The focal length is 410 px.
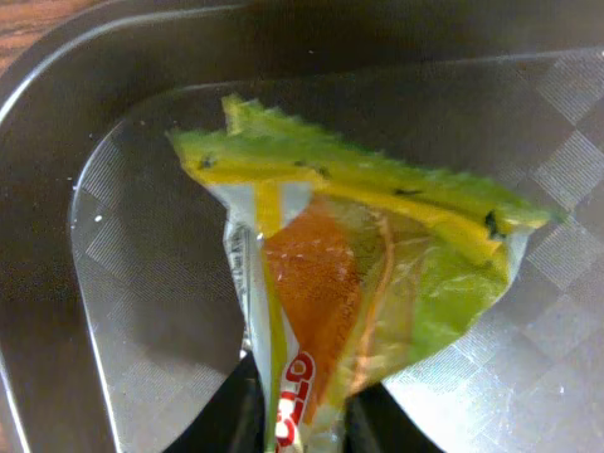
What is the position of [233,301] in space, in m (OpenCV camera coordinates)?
(-0.016, 0.017, 0.095)

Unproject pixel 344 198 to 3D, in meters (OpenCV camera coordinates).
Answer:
(0.007, -0.005, 0.073)

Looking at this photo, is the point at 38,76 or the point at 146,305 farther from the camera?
the point at 146,305

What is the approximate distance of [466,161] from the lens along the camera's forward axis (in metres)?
0.085

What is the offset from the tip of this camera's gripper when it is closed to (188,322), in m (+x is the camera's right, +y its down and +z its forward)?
(-0.025, -0.011, 0.001)

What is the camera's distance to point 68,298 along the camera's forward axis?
0.304 ft

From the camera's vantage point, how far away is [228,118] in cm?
8.4

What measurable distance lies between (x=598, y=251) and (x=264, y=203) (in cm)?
7.3

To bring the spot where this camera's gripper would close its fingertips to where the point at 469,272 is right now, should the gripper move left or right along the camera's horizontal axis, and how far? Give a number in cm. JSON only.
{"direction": "right", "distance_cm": 3.4}

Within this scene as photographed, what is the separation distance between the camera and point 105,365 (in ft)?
0.325

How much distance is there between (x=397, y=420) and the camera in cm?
6.1

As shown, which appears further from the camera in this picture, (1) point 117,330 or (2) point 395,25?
(1) point 117,330

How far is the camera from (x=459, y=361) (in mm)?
96

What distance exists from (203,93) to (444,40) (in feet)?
0.160

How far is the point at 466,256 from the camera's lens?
77mm

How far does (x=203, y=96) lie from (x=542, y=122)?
0.069m

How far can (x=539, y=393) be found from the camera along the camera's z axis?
0.098 metres

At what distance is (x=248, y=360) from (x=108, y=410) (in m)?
0.047

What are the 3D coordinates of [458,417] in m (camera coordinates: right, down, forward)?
(0.038, 0.047, 0.100)

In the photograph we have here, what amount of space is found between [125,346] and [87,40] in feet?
0.221

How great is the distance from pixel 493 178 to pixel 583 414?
0.064 meters

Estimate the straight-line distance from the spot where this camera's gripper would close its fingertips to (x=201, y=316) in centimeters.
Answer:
2.5

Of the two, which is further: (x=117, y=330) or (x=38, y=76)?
(x=117, y=330)

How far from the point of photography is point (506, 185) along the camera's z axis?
8.6cm
